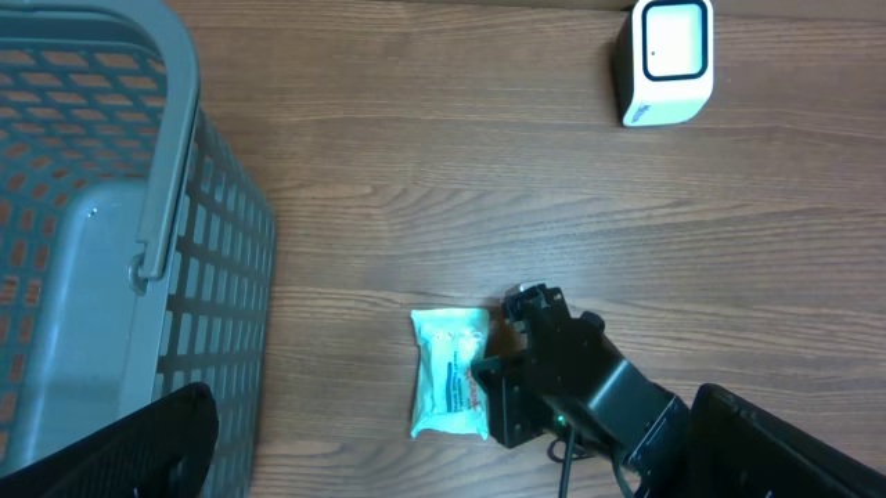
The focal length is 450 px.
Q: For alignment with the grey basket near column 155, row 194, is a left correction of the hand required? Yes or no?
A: Yes.
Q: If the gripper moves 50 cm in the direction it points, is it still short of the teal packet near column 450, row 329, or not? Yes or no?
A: No.
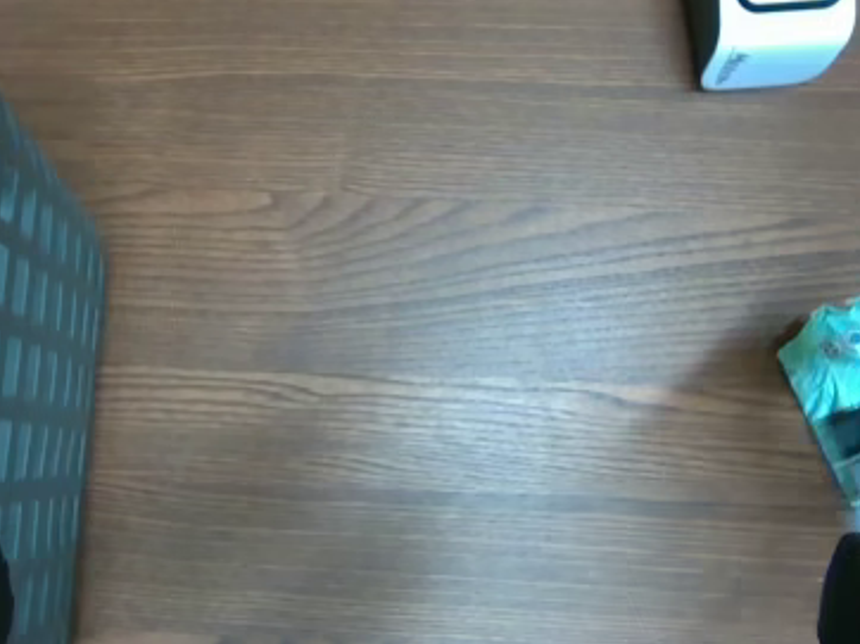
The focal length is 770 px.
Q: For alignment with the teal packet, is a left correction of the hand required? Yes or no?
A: No.
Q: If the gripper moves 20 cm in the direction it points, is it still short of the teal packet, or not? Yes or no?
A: Yes.
